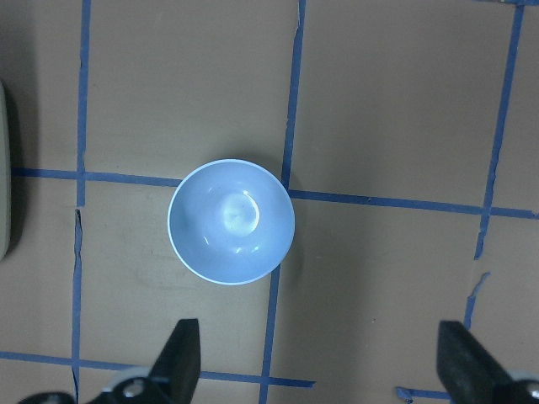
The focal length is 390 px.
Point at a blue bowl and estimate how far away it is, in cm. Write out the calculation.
Location: (231, 210)
Opposite edges: (168, 221), (294, 221)
Span in pixels = 294 - 168 = 126 px
Actual span ≈ 13.5 cm
Depth = focal length * actual span / span in pixels = 390 * 13.5 / 126 = 41.8 cm
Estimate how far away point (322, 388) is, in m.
0.499
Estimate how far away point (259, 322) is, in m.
0.491
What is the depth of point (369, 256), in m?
0.474
